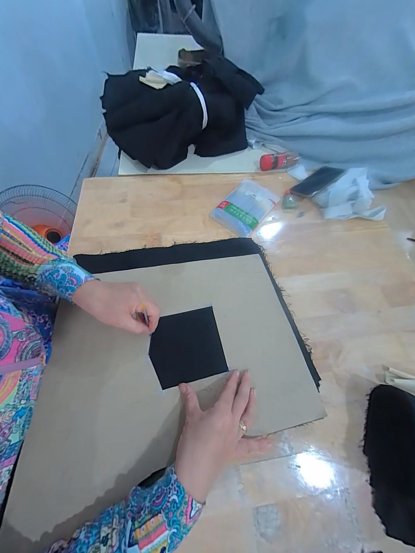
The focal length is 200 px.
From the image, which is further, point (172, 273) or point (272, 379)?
point (172, 273)

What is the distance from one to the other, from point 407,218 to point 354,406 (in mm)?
528

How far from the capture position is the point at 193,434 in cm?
25.1

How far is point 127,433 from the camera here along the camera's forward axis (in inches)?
11.31

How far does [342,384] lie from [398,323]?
0.608ft

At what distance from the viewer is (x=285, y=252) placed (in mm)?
471

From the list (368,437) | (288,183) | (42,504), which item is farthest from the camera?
(288,183)

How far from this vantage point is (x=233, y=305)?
0.385 m

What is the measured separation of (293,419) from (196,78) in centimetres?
78.0

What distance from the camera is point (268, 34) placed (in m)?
0.632

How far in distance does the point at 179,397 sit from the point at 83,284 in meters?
0.225

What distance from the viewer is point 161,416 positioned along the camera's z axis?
300mm

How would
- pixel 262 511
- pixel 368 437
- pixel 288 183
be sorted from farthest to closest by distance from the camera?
pixel 288 183 → pixel 368 437 → pixel 262 511

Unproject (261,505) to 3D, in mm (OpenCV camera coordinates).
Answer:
(76, 318, 279)

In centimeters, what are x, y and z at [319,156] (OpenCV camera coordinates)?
(34.8, -37.1, 62.3)

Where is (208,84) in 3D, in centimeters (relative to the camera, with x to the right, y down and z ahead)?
(0.2, -49.8, 52.1)

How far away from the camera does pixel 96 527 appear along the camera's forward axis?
0.740 ft

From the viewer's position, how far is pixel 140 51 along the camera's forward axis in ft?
3.468

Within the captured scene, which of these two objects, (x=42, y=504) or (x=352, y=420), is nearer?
(x=42, y=504)

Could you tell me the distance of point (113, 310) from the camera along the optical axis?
11.22 inches

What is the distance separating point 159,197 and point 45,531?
59.0 centimetres

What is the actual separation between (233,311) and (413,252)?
19.50 inches

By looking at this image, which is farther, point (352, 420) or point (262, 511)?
point (352, 420)
